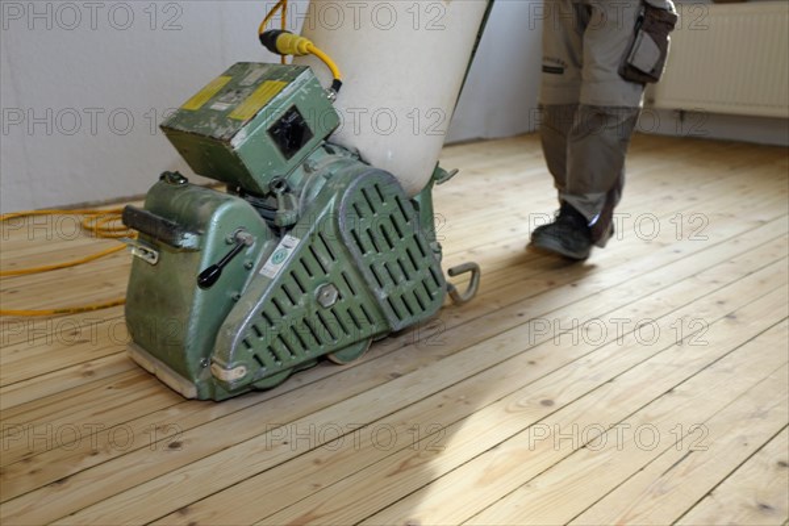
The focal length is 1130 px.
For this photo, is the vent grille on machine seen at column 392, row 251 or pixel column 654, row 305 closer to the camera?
the vent grille on machine seen at column 392, row 251
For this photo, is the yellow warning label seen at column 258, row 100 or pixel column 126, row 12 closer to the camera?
the yellow warning label seen at column 258, row 100
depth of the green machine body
roughly 1.98 m
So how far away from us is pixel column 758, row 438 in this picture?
roughly 1.89 m
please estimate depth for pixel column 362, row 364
roughly 2.13 m
